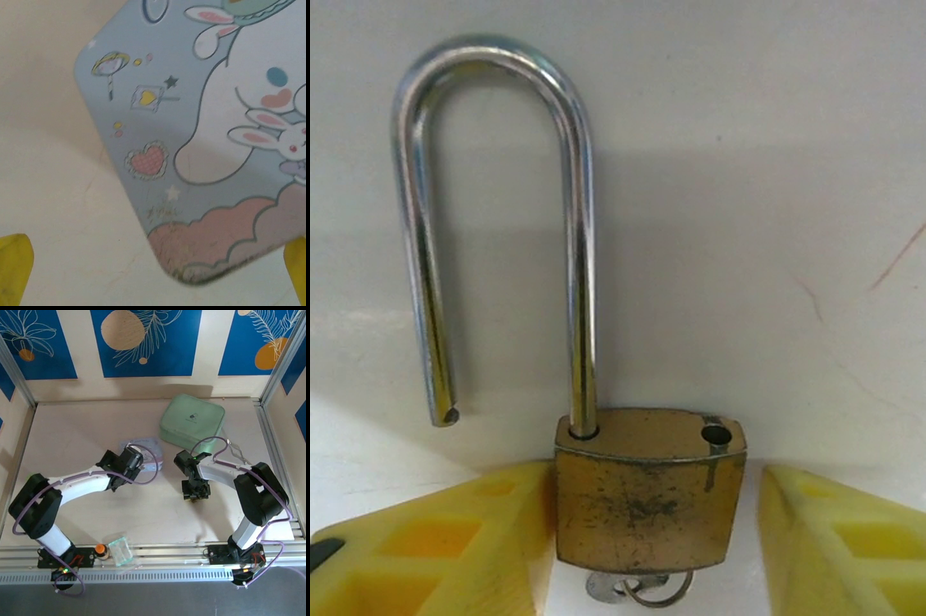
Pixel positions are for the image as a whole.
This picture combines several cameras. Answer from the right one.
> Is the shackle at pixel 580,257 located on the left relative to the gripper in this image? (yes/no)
yes
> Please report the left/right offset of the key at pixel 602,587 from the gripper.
1.1 centimeters left to line up with the key at pixel 602,587.
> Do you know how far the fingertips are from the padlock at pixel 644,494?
1.3 centimeters in a straight line.
